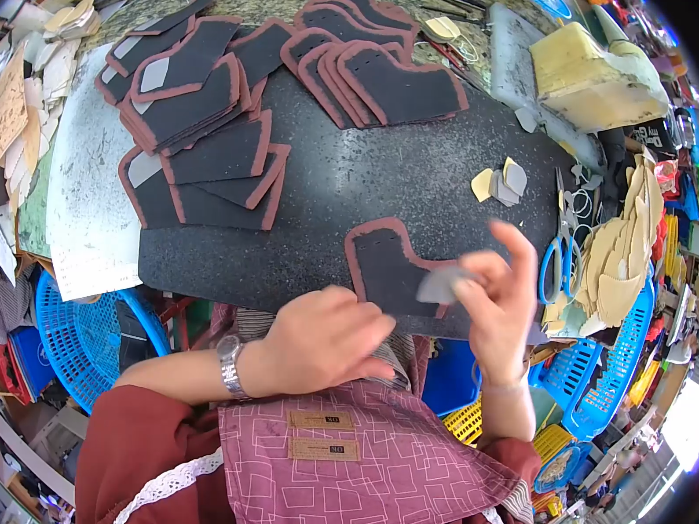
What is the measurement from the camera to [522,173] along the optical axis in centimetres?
26.5

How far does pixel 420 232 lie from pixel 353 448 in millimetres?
213

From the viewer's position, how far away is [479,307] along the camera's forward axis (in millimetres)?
185

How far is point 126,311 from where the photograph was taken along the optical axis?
0.432m

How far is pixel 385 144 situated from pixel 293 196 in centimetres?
10.5

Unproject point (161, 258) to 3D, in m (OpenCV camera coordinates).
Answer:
(-0.190, -0.005, 0.229)

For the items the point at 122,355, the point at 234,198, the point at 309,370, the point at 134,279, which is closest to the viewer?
the point at 309,370

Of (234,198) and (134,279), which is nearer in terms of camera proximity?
(234,198)

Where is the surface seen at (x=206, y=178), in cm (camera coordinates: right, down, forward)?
(-12.8, -7.7, 21.4)

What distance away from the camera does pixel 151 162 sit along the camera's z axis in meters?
0.196

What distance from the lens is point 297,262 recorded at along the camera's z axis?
0.845 feet

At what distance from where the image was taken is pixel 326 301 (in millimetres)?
198

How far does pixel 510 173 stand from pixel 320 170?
214 mm

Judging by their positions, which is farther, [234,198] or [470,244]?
[470,244]

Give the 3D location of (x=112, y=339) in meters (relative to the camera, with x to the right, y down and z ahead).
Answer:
(-0.615, 0.202, 0.485)

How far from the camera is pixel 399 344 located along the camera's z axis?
406mm

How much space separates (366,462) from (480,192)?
289mm

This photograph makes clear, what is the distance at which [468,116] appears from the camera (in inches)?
9.95

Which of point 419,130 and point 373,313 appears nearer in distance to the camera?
point 373,313

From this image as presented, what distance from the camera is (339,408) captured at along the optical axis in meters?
0.219

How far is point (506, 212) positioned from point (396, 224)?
0.146 metres

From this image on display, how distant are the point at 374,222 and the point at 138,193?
241 mm

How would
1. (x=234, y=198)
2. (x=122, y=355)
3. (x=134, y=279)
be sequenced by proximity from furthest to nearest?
(x=122, y=355)
(x=134, y=279)
(x=234, y=198)
